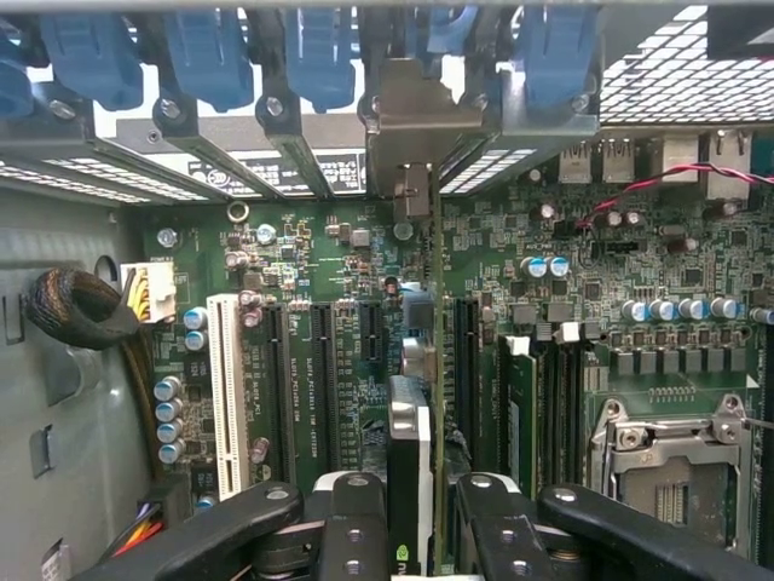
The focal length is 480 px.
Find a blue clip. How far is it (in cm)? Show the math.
Position in the image: (200, 53)
Edges: (174, 68), (245, 50)
Apparent span = sqrt((245 - 174)^2 + (68 - 50)^2) = 73 px
Actual span: about 1.2 cm
Distance from the camera = focal length * actual span / apparent span = 480 * 1.2 / 73 = 7.9 cm
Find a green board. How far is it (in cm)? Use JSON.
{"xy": [351, 243], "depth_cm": 20.4}
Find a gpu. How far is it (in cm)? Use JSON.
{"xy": [409, 448], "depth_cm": 12.5}
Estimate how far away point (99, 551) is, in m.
0.173
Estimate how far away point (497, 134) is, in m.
0.098
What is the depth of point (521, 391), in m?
0.191
